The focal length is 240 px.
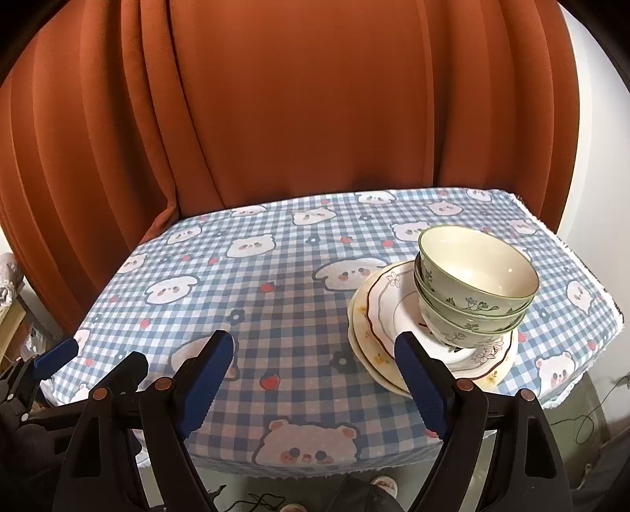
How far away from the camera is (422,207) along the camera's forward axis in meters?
0.55

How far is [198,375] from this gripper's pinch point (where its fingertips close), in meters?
0.07

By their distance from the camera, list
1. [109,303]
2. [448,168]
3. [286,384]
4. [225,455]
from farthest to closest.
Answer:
1. [448,168]
2. [109,303]
3. [286,384]
4. [225,455]

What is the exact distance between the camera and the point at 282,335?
0.30 m

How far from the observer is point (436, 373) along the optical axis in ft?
0.25

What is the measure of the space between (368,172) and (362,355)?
51.7cm

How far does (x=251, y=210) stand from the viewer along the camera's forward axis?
61.5cm

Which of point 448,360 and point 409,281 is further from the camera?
point 409,281

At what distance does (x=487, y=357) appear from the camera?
18.1cm

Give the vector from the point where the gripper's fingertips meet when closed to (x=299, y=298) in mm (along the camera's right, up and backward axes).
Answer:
(-20, -4, -218)

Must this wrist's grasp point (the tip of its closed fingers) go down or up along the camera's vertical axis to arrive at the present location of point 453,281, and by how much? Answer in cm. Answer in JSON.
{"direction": "up", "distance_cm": 2.8}

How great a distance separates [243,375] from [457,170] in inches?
29.00

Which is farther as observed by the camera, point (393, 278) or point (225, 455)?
point (393, 278)

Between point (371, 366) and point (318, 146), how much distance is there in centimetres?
52.1

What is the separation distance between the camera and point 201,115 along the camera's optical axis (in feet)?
1.49

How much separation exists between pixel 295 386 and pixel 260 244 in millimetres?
306

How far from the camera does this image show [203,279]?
406 millimetres

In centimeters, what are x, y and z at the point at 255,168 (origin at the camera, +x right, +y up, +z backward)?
(-14.9, 26.3, -57.5)

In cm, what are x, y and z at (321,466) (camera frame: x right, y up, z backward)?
(0.7, -18.4, -17.3)

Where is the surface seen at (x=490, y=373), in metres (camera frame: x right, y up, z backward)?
(0.165, -0.096, -0.166)

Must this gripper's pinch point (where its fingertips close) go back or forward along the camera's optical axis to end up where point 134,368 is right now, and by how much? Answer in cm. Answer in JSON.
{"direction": "back", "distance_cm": 2.0}

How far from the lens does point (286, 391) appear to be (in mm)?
237

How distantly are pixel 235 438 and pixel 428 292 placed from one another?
23.1 centimetres

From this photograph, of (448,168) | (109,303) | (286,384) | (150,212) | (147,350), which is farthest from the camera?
(150,212)

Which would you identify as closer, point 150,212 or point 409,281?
point 409,281

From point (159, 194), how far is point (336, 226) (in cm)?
56.4

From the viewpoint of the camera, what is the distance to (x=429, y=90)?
0.42m
